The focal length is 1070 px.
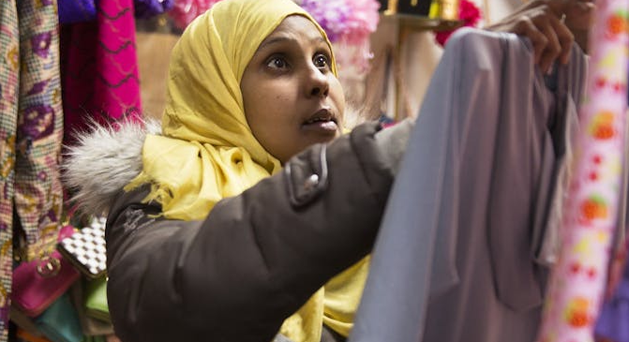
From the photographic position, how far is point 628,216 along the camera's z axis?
4.00ft

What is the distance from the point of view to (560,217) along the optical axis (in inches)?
38.6

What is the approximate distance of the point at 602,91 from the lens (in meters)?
0.79

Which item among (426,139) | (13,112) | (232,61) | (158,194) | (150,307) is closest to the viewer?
(426,139)

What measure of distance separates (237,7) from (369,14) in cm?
185

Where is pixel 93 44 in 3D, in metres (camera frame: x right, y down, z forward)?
(-0.57, -0.33, 2.78)

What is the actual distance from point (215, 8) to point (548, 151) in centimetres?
80

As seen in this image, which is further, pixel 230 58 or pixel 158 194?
pixel 230 58

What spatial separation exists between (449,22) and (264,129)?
2.43 metres

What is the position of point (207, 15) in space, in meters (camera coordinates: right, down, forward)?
(-0.17, -0.24, 1.67)

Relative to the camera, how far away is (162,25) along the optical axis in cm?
299

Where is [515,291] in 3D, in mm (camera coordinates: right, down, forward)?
(184, 111, 985)

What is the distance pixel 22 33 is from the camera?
8.48 ft

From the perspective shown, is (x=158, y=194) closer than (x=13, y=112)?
Yes

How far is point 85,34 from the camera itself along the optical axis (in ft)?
9.10

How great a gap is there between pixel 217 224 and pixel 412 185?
27 cm

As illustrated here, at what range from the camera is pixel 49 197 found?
8.43ft

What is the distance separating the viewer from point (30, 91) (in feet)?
8.39

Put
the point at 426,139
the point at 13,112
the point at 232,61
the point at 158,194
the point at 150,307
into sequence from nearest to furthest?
the point at 426,139 → the point at 150,307 → the point at 158,194 → the point at 232,61 → the point at 13,112

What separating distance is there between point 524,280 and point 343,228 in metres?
0.17

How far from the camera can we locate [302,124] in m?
1.55

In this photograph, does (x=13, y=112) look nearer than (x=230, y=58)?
No

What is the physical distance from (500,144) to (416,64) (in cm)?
308
